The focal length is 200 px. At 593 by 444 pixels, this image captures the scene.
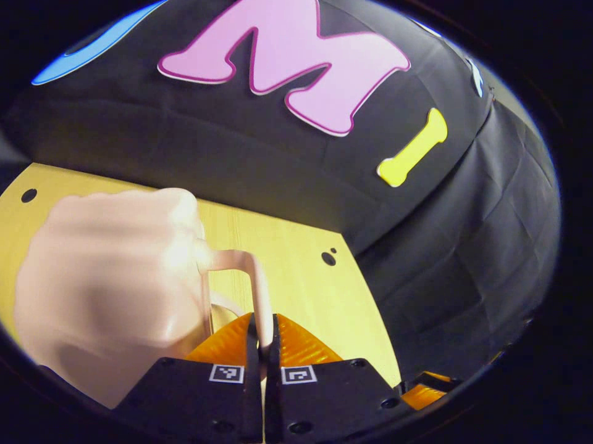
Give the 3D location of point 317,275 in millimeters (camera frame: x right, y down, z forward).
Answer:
(59, 166, 529)

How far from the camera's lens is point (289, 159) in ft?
1.32

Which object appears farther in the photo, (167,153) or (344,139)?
(344,139)

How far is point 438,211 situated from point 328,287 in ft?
1.97

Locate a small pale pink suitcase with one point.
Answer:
[105,277]

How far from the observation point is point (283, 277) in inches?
18.21

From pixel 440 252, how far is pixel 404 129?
612 mm

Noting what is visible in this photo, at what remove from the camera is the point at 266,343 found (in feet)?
0.29

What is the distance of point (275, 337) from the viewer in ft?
0.31

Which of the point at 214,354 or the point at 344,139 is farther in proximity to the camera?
the point at 344,139

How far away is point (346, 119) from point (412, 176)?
1.146 feet

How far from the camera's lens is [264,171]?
1.386 ft

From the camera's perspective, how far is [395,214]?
71.3 cm

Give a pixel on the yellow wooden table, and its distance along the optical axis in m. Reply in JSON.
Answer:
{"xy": [297, 259], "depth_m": 0.536}

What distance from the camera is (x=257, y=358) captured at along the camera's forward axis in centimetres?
7.1

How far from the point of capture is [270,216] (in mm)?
597

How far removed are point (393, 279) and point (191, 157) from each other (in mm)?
948

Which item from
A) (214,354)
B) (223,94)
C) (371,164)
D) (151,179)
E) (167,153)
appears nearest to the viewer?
(214,354)

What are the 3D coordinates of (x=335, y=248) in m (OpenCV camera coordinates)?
(0.133, 0.103, 0.673)
